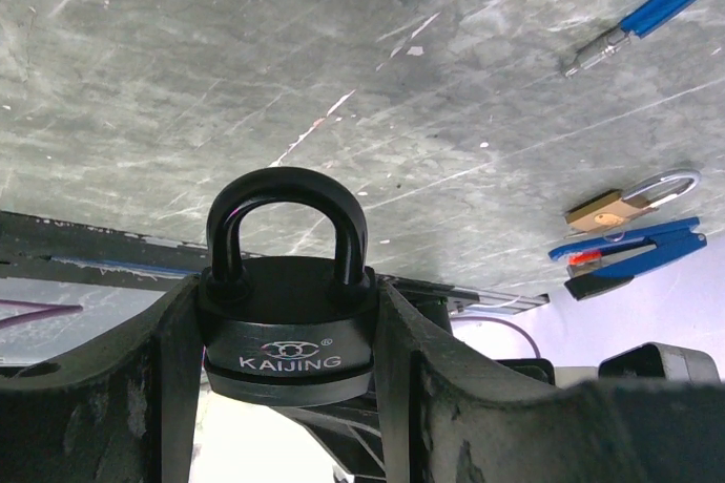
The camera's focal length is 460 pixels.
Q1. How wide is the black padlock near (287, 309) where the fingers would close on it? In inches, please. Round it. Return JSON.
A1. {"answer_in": 2}

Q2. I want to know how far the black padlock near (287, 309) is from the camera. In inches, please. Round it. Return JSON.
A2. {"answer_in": 5}

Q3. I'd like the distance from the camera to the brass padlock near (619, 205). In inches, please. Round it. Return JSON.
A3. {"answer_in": 16}

